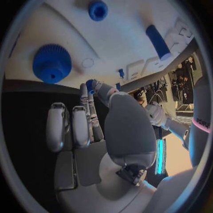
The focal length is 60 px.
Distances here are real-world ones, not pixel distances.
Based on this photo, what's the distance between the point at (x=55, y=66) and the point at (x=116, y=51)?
They're about 99 mm apart.
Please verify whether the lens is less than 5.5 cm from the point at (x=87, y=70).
No.
